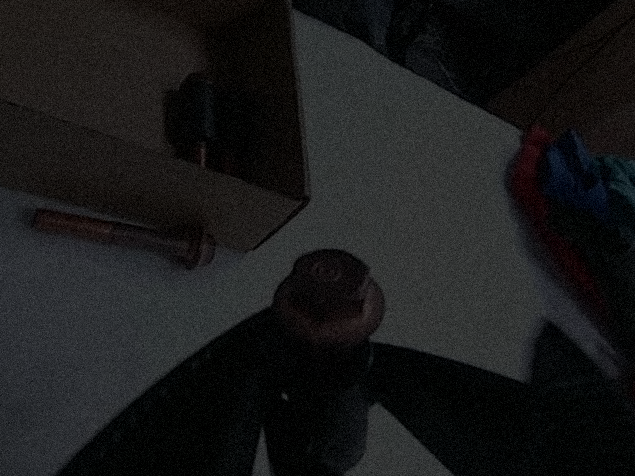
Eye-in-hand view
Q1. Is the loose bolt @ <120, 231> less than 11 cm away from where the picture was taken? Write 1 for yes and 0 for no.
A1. 0

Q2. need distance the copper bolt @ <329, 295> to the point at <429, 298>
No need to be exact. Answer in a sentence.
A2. I'd say 28 cm.

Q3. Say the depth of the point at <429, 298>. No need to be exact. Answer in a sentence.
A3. I'd say 38 cm.

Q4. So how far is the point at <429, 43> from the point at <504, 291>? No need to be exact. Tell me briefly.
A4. Close to 192 cm.

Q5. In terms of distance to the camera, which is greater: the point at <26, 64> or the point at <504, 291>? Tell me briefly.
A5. The point at <504, 291>, I'd say.

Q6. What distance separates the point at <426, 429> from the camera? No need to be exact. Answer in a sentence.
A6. That's 11 cm.

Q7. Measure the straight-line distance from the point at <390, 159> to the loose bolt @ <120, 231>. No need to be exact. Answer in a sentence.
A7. It comes to 23 cm.

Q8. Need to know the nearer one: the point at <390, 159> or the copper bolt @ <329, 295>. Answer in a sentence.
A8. It's the copper bolt @ <329, 295>.

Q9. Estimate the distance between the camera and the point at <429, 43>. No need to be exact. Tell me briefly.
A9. Looks like 218 cm.

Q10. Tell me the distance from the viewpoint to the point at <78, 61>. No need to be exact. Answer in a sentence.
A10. The camera is 30 cm from the point at <78, 61>.

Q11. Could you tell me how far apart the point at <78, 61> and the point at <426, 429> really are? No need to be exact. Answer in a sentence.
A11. It's about 27 cm.

